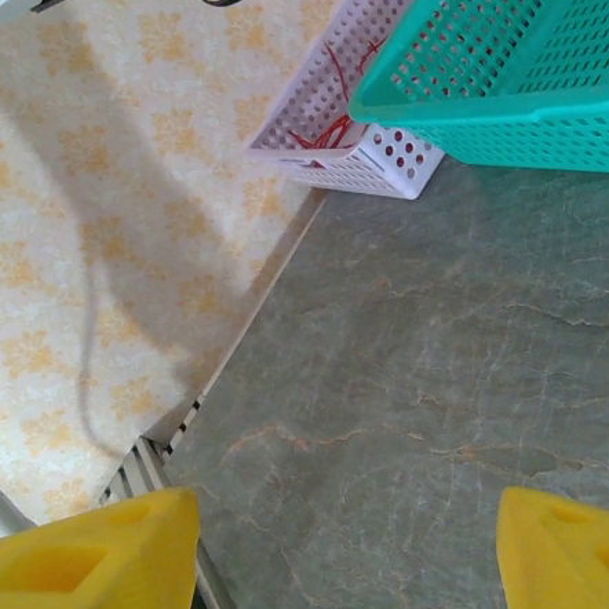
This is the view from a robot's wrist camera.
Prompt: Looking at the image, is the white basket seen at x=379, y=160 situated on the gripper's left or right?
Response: Right.

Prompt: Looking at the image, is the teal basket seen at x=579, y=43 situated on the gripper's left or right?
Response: Right.

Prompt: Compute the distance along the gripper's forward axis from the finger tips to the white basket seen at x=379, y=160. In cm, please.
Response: 38.6 cm.

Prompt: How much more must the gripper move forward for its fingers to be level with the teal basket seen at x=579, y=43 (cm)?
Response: 40.2 cm.

